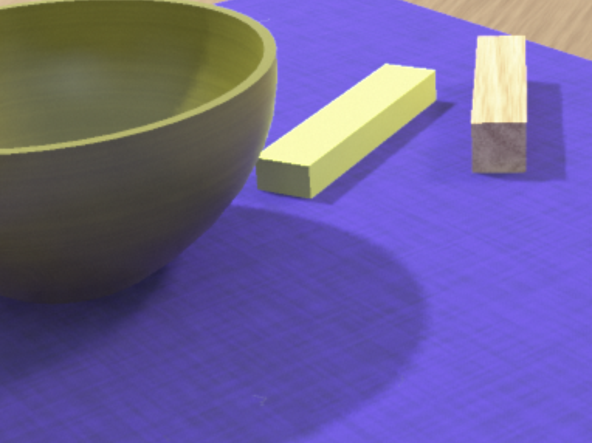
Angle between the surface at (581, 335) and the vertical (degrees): 90 deg
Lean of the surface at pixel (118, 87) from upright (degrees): 28 deg
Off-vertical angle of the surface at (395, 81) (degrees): 90 deg
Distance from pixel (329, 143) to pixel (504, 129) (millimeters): 49 millimeters
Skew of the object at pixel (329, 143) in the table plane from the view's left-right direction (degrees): 60 deg
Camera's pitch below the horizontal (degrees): 25 deg
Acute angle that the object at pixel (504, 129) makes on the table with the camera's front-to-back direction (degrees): 9 deg
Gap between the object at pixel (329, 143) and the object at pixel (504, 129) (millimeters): 13 millimeters
